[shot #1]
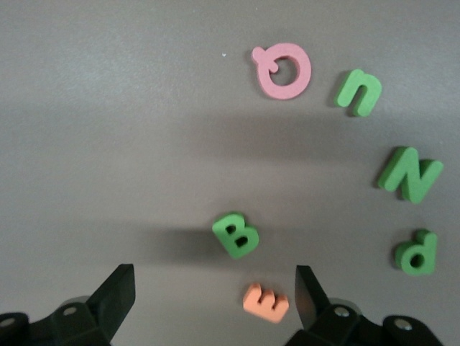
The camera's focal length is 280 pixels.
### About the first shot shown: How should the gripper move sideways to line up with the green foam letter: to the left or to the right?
right

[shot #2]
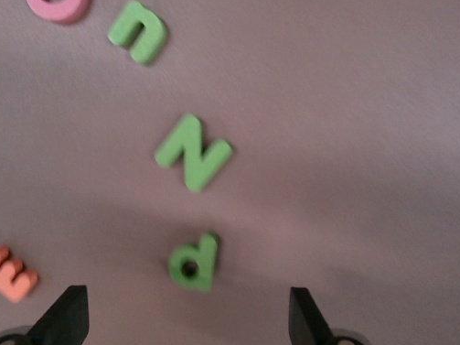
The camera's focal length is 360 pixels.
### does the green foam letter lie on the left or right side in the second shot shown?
left

